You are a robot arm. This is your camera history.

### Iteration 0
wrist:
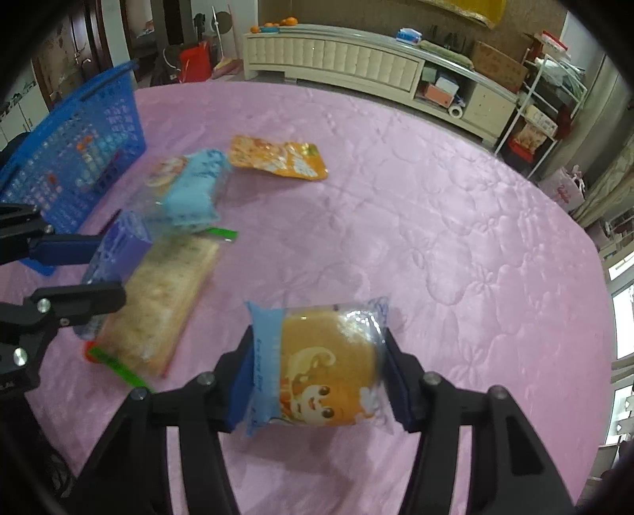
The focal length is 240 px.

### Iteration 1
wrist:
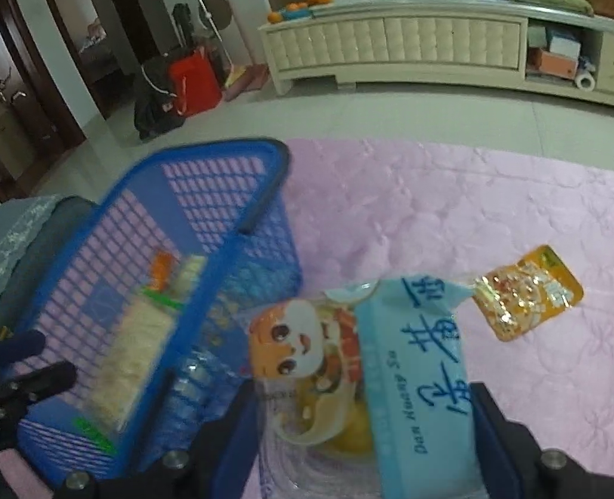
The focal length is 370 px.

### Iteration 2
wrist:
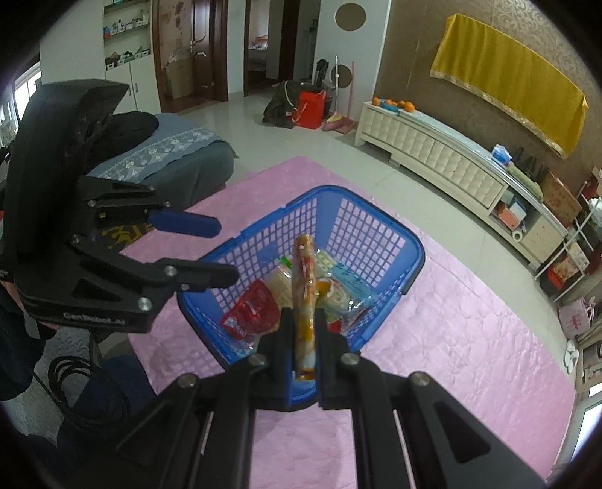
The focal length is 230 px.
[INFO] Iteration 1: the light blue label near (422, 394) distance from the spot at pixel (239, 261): 13.8 centimeters
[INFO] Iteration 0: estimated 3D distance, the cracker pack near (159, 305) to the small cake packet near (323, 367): 11.4 centimeters
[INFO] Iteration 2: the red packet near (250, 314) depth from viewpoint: 27.7 centimeters
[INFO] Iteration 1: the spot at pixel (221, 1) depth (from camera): 167.9 centimeters
